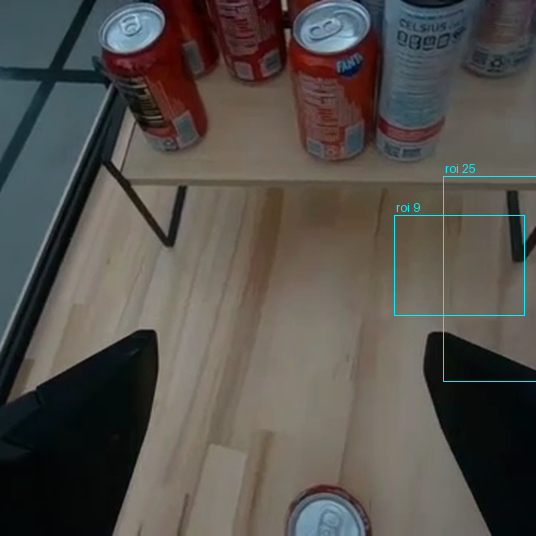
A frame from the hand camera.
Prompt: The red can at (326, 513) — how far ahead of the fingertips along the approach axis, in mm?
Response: 168 millimeters

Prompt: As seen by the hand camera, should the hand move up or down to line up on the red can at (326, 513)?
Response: Down

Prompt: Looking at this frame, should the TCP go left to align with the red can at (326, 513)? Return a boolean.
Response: False

